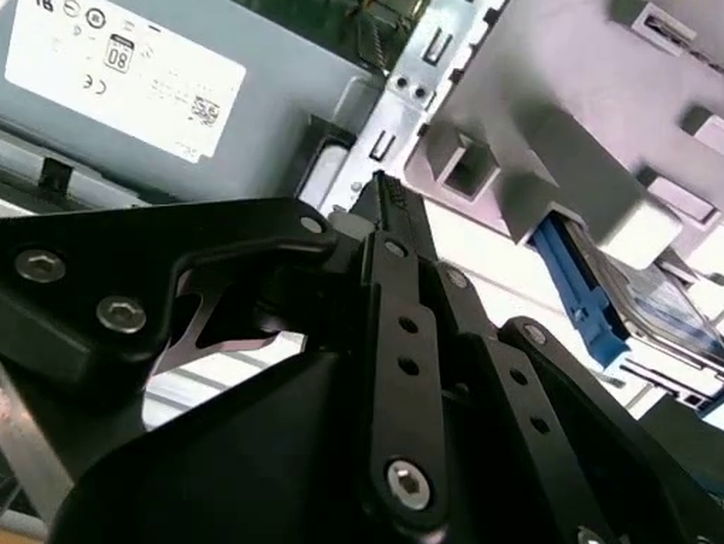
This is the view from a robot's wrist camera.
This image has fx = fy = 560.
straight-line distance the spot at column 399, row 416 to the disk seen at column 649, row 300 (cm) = 27.8
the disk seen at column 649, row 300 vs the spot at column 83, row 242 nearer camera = spot at column 83, row 242
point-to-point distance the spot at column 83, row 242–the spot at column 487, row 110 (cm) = 31.3
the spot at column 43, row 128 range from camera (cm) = 20.3
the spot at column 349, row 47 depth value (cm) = 21.2
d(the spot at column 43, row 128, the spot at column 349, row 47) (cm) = 11.9
